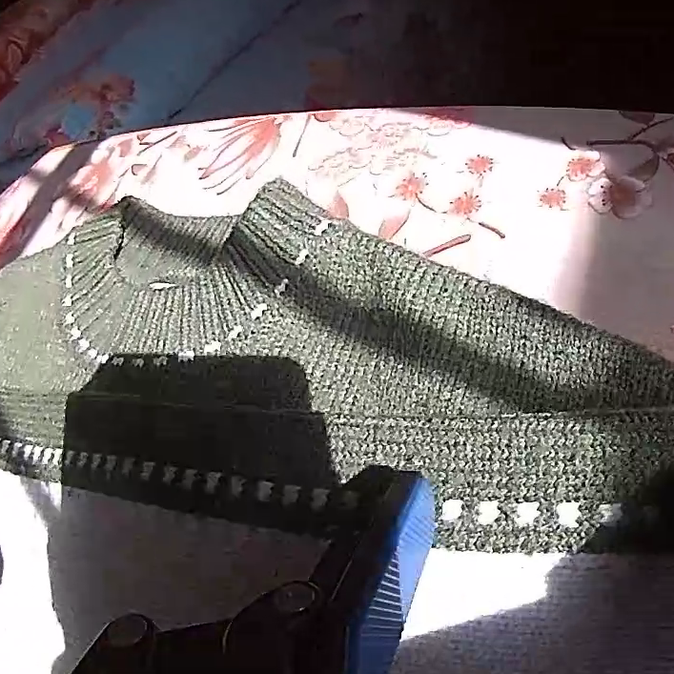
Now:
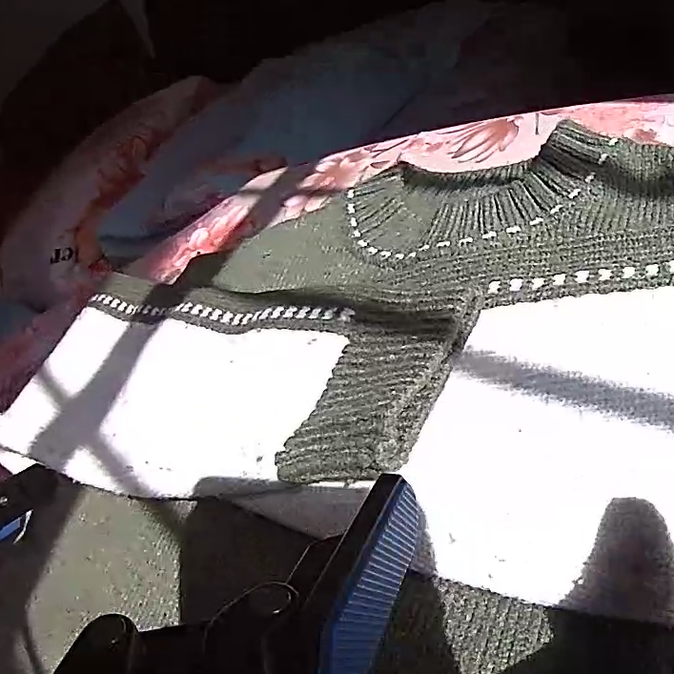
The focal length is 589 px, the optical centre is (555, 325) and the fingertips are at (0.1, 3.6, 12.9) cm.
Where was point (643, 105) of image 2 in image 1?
[435, 123]
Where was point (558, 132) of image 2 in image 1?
[259, 201]
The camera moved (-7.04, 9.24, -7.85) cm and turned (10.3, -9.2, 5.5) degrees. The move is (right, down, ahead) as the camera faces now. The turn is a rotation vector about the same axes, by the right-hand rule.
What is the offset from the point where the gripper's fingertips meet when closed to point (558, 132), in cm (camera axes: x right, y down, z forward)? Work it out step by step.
Match in image 1: (259, 201)
Lens distortion: significant, but it mostly cancels in the depth
With the camera's turn undone = (259, 201) rotated by (-10.3, 9.2, -5.5) degrees = (369, 335)
Disparity in y = 335 - 132 = 203 px
Pixels from centre = 335 - 325 = 10 px
Depth = (focal length * move down - pixels from centre * move ahead) / disparity = (589 * 9.24 - 10 * (-7.85)) / 203 = (5442.36 - (-78.5)) / 203 = 5520.86 / 203 = 27.2 cm
Right of the camera: about 0.1 cm
Down from the camera: about -9.2 cm
Offset = (right, down, depth) - fingertips = (0.1, -9.2, 27.2) - (0.1, 3.6, 12.9) = (0.0, -12.8, 14.3) cm
Between the fingers? no
